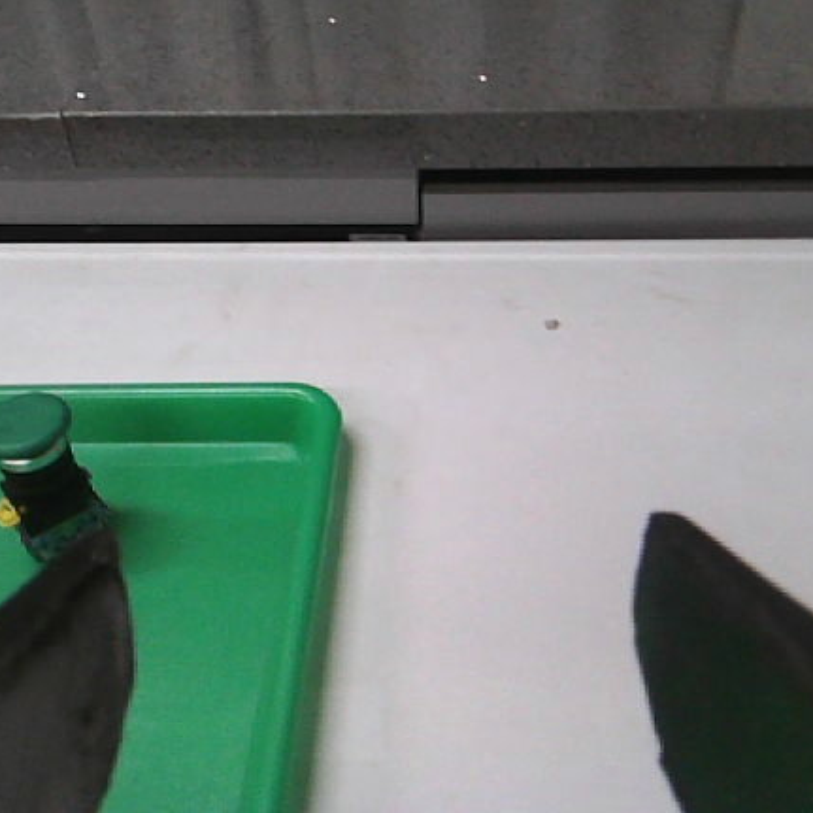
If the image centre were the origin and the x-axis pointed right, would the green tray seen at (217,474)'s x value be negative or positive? negative
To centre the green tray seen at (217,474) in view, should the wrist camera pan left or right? left
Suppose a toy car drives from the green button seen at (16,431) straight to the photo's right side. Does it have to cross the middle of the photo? yes
